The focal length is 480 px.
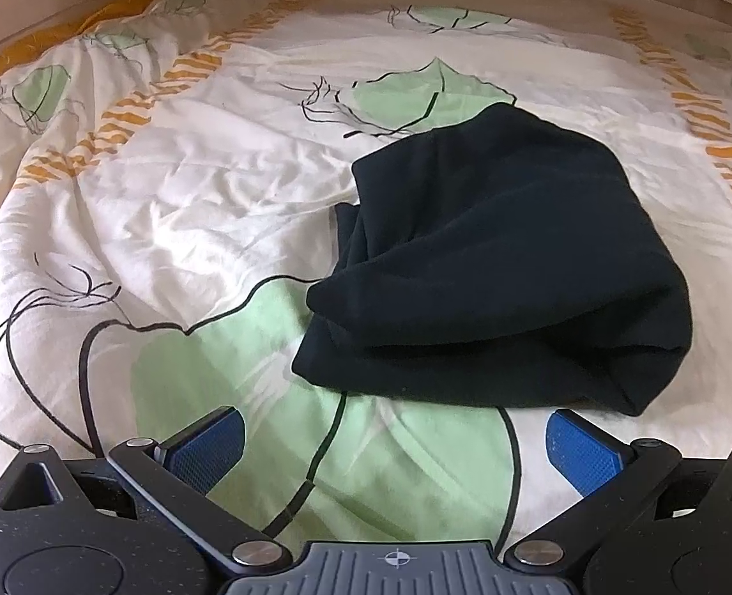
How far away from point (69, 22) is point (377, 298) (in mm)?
1106

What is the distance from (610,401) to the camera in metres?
0.212

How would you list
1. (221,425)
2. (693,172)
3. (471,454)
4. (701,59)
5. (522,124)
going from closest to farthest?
1. (221,425)
2. (471,454)
3. (522,124)
4. (693,172)
5. (701,59)

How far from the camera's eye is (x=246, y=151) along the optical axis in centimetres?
46.0

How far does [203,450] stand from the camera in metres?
0.114

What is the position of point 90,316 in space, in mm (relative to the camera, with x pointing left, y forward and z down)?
(134, 202, 8)

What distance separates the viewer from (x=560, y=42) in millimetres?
728

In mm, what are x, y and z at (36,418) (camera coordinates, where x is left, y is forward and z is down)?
(118, 135, 42)

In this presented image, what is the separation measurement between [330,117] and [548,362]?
1.263ft

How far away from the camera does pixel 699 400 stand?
22.5cm

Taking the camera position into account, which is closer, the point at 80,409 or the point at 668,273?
the point at 80,409

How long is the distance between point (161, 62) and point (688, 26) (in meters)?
1.241

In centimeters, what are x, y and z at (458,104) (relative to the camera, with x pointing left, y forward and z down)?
(-10.9, 53.4, -23.4)

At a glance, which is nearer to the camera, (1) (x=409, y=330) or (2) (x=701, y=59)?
(1) (x=409, y=330)

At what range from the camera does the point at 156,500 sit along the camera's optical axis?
2.91 inches

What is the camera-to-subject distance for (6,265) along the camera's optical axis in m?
0.214

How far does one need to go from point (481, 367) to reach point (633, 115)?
50.3 cm

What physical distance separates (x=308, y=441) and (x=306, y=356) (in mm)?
44

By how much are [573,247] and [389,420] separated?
0.418 feet

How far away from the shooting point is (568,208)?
9.75 inches

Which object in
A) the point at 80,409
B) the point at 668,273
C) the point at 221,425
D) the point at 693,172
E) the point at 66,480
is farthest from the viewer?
the point at 693,172

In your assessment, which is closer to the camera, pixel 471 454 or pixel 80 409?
pixel 80 409

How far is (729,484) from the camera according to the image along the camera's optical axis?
0.064 metres
